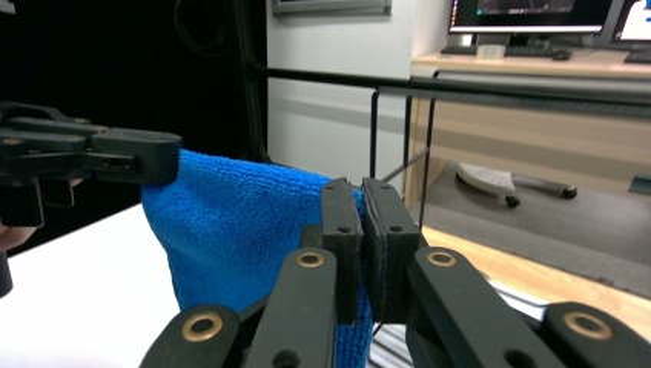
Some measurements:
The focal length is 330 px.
The camera sees the cloth located at <237, 230> at a depth of 0.15 m.
Point <594, 250> has a depth from the camera of 1.39 m.
In the comparison between point <148, 63> and point <111, 141>, the closer to the camera is point <111, 141>.
The segment joining point <266, 250> and the cloth located at <237, 230> has a length of 0.02 m.
